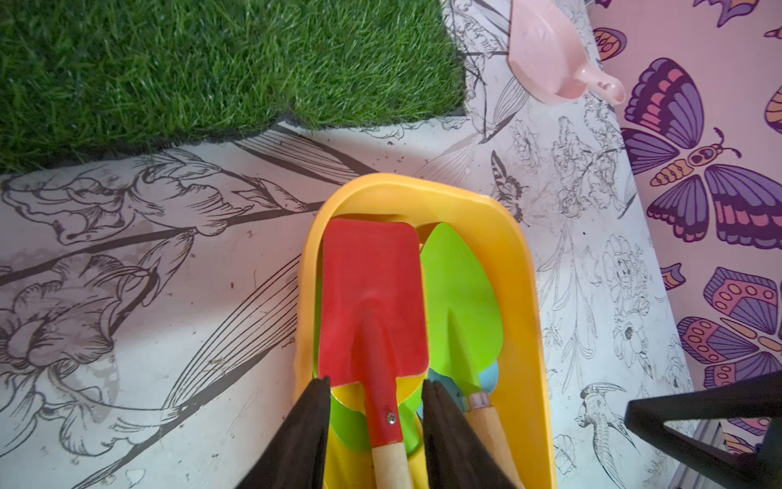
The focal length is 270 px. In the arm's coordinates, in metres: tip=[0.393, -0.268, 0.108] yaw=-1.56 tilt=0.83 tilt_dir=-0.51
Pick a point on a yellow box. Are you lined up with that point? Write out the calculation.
Yellow box: at (381, 196)
Going straight down, the gripper lands at: (328, 367)
Offset right in the picture: about 0.023 m
Offset up in the picture: about 0.086 m
Picture right, in the arm's axes = (cos(yaw), sin(yaw)) = (cos(-1.56), sin(-1.56)) = (0.011, -1.000)
Picture up, in the arm's axes = (-sin(yaw), cos(yaw)) = (1.000, 0.011)
Move = offset right * picture right + offset up * picture up = 0.023 * (0.011, -1.000) + 0.086 * (1.000, 0.011) = (0.086, -0.022) m
New position = tip + move = (0.393, -0.268) + (0.086, -0.022) = (0.479, -0.290) m
Distance to move = sqrt(0.086^2 + (-0.022)^2) = 0.089 m
Lined up (within 0.02 m)? 0.089 >= 0.02, so no
